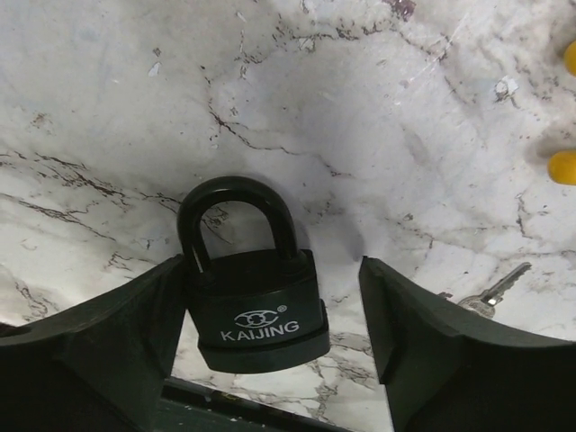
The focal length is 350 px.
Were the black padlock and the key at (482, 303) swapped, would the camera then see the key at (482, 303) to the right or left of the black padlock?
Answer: Left
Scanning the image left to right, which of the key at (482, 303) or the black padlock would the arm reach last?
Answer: The key
